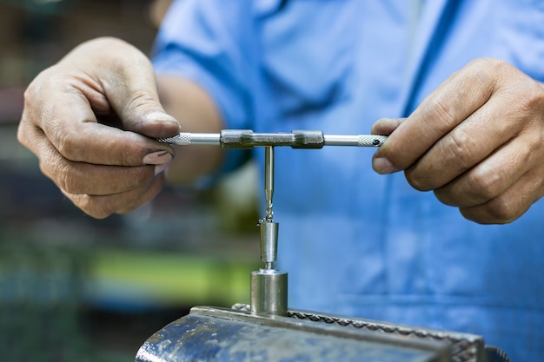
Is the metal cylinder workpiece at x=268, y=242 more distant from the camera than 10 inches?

Yes

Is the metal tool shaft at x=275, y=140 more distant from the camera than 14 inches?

Yes

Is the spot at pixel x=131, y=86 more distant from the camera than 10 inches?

Yes

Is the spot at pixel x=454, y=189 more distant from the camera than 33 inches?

No

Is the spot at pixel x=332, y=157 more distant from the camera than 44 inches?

No

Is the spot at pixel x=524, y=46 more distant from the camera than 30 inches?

No

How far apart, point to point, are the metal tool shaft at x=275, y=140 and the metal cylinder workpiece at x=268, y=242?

Around 2.3 inches

